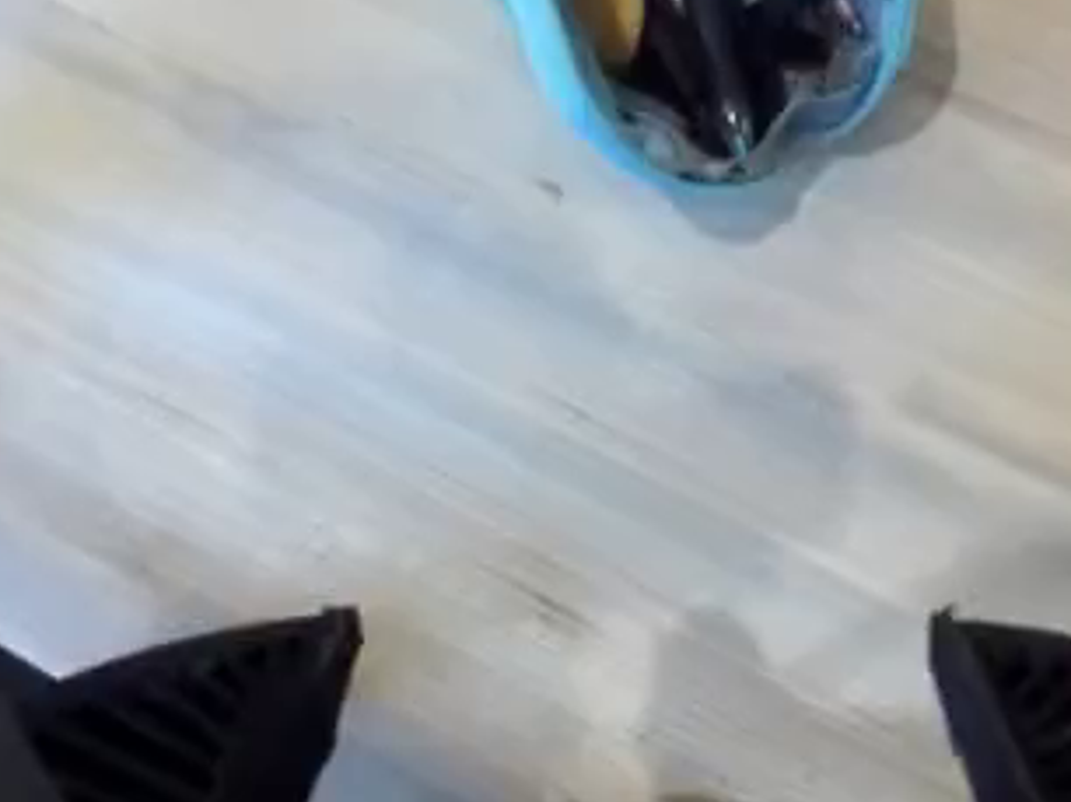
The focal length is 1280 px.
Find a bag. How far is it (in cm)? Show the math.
Pixel: (586, 75)
Opposite edges: (533, 71), (901, 71)
Span in the image = 901 − 533 = 368 px
Actual span ≈ 10.1 cm
Distance = focal length × actual span / span in the image = 1280 × 10.1 / 368 = 35.1 cm
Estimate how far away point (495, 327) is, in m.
0.432
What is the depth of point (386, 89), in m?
0.437
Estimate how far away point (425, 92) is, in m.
0.434
